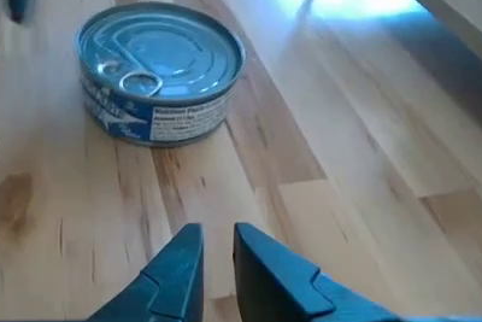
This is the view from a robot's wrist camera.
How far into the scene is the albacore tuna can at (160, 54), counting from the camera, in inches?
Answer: ~7.6 in.
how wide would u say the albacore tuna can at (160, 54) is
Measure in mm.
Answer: ~72 mm.
